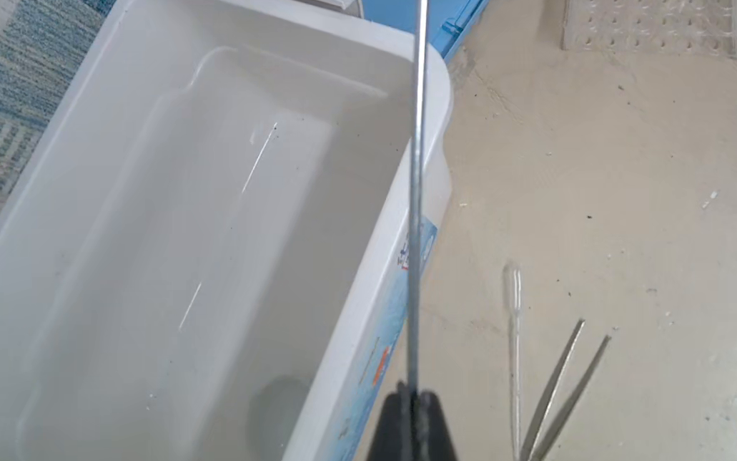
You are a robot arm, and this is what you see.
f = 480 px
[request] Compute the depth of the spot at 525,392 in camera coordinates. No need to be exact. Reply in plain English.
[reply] The depth is 36 cm.
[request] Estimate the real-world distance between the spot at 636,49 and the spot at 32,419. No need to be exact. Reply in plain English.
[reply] Straight line: 51 cm.
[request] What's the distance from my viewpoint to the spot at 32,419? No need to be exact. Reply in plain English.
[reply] Around 37 cm.
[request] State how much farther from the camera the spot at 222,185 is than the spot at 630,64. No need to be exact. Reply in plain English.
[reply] It's 8 cm deeper.
